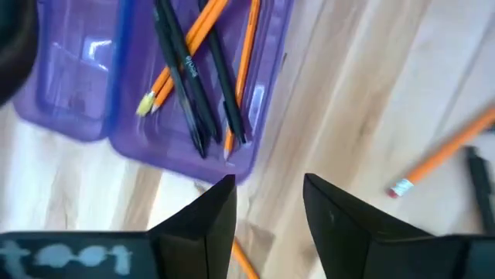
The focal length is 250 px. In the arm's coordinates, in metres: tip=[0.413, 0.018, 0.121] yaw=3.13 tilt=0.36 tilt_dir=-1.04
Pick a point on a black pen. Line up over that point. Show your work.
Black pen: pixel (202, 101)
Going straight down, the gripper lands at: (286, 157)
Error right in the image ≈ -0.074 m
Error up in the image ≈ 0.049 m
Image right, in the arm's axes = (cos(yaw), sin(yaw)) = (cos(3.13), sin(3.13)) = (-1.000, 0.012)
Image up, in the arm's axes = (-sin(yaw), cos(yaw)) = (-0.012, -1.000)
Move = error right × image right + error up × image up = -0.074 × (-1.000, 0.012) + 0.049 × (-0.012, -1.000) = (0.073, -0.050) m
Goal = tip + move = (0.413, 0.018) + (0.073, -0.050) = (0.486, -0.032) m
Distance to move = √(0.073² + (-0.050)²) = 0.088 m
Lined up to begin with (within 0.02 m)? 0.088 ≥ 0.02, so no
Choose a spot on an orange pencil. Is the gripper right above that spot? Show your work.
Orange pencil: pixel (447, 151)
Going straight down, the gripper lands at: (286, 157)
Error right in the image ≈ 0.127 m
Error up in the image ≈ 0.007 m
Image right, in the arm's axes = (cos(yaw), sin(yaw)) = (cos(3.13), sin(3.13)) = (-1.000, 0.012)
Image up, in the arm's axes = (-sin(yaw), cos(yaw)) = (-0.012, -1.000)
Move = error right × image right + error up × image up = 0.127 × (-1.000, 0.012) + 0.007 × (-0.012, -1.000) = (-0.127, -0.005) m
Goal = tip + move = (0.413, 0.018) + (-0.127, -0.005) = (0.286, 0.013) m
Distance to move = √((-0.127)² + (-0.005)²) = 0.127 m
Lined up (within 0.02 m)? 0.127 ≥ 0.02, so no
